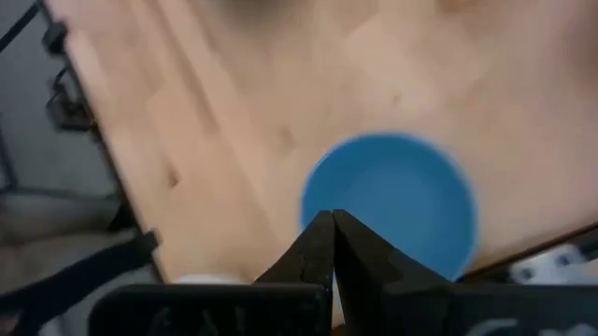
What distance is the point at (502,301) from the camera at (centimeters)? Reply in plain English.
The point at (502,301) has a depth from the camera of 3.4 centimeters.
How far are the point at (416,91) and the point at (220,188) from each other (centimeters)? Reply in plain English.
Going straight from the point at (416,91) to the point at (220,188) covers 26.0 centimeters.
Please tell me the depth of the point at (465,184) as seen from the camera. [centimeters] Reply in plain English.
The range from the camera to the point at (465,184) is 24.6 centimeters.
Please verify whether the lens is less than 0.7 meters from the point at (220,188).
yes
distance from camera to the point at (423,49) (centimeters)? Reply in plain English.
From the viewpoint of this photo, the point at (423,49) is 30.8 centimeters away.
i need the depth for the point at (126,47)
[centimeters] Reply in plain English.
Along the camera's viewing axis, the point at (126,47) is 44.4 centimeters out.
